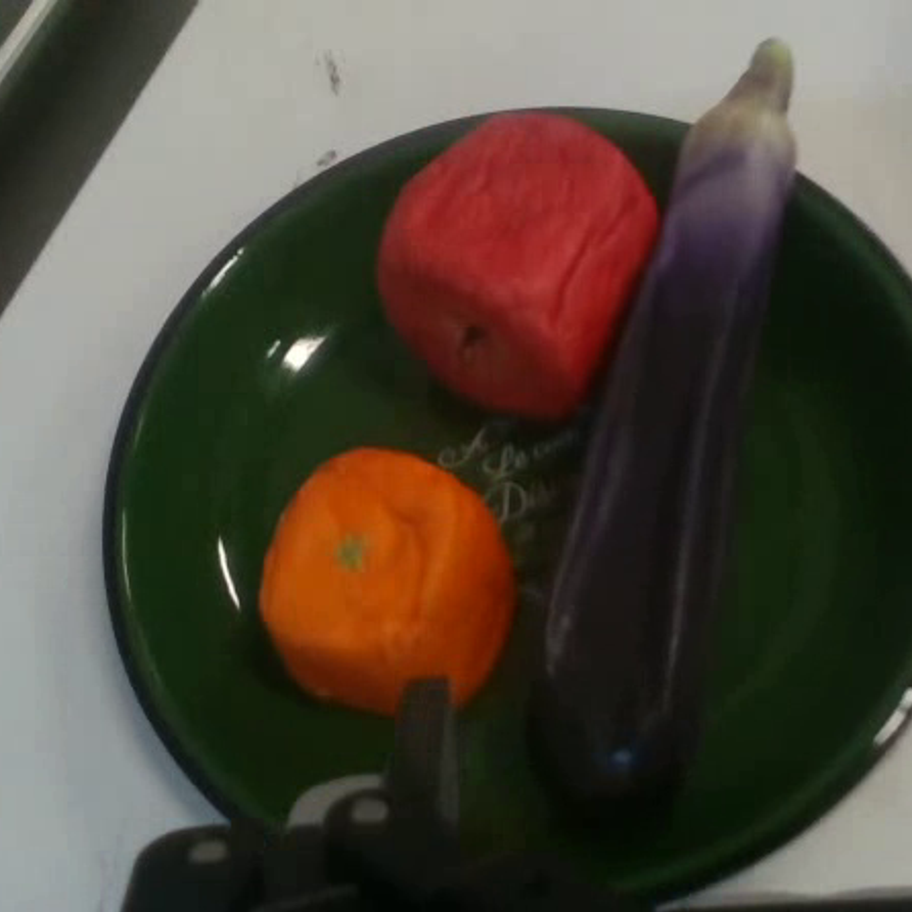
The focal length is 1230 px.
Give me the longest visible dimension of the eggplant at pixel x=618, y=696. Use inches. Somewhere around 7.2 inches.
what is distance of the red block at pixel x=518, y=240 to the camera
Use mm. About 307 millimetres from the camera.
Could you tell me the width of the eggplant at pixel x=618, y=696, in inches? That'd be about 1.4 inches.
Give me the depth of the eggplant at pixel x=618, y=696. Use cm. Somewhere near 28.4 centimetres.
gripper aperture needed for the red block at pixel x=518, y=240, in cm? The red block at pixel x=518, y=240: about 6.4 centimetres.
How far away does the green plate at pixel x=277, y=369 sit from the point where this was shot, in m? 0.365 metres from the camera.
